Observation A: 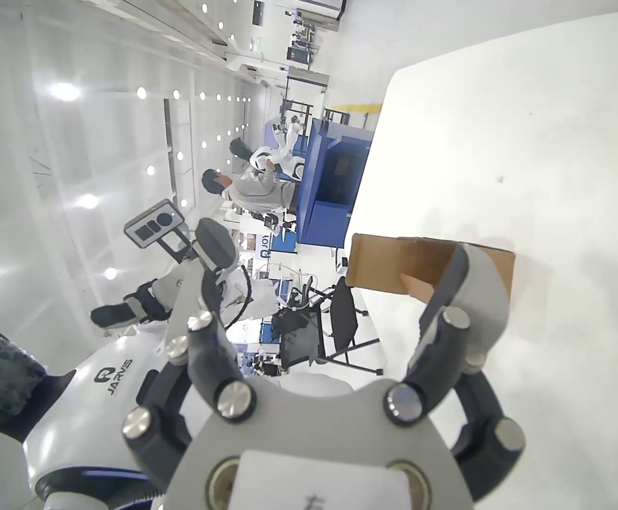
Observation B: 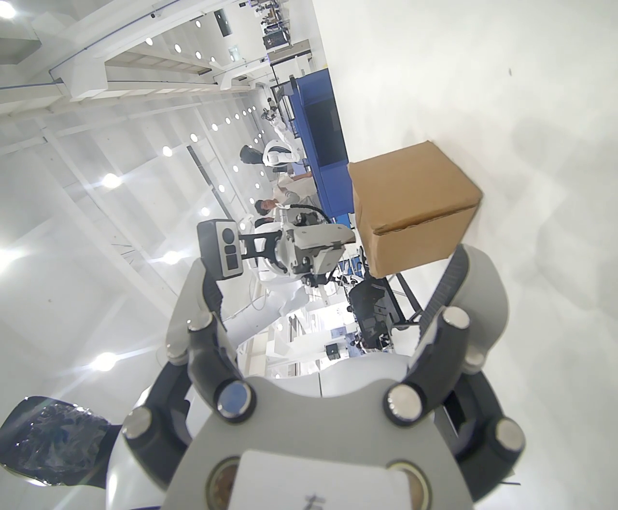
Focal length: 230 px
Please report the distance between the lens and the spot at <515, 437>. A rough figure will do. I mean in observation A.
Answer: 0.06 m
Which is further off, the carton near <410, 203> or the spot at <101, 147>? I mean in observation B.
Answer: the spot at <101, 147>
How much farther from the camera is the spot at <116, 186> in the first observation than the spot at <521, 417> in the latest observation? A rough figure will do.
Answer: 3.74 m
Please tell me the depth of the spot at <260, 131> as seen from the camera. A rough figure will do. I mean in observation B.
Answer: 6.99 m
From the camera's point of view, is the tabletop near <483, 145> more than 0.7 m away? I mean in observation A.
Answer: no
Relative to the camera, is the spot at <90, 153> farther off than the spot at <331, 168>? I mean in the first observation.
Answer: yes
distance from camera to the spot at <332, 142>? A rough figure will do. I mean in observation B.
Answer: 1.10 m
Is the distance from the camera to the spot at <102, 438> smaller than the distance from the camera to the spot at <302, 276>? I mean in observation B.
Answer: no
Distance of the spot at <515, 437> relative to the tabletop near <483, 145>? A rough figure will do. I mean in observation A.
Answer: 0.37 m
